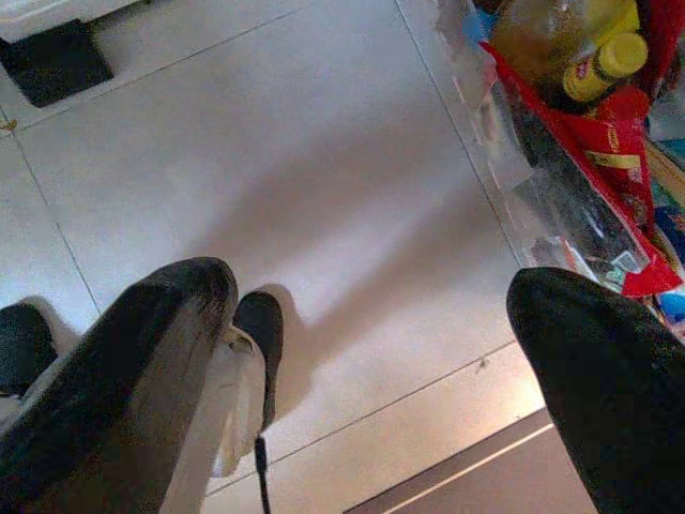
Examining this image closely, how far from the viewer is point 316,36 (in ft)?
1.949

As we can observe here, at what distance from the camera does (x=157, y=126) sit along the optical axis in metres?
0.577

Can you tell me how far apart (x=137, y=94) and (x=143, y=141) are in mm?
62

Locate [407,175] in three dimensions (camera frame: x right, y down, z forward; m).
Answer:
(0.090, -0.106, 0.606)

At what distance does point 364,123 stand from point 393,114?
0.042m

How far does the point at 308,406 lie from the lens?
61.5 cm

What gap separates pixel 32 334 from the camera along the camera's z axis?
1.867ft

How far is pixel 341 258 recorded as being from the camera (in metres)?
0.610

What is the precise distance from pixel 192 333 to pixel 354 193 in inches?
21.20

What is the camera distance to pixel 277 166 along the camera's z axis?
594 millimetres

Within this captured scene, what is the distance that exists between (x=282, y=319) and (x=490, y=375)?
318 millimetres

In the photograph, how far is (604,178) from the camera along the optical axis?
0.323 metres

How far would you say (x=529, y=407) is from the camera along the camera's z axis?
2.132 ft

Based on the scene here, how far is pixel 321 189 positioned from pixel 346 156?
0.056 metres

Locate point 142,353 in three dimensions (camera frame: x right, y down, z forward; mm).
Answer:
(-29, 15, 62)

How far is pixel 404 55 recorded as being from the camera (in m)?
0.600

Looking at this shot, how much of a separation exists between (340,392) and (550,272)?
56.1 centimetres

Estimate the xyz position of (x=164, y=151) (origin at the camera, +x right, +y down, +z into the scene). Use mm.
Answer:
(-238, -133, 579)
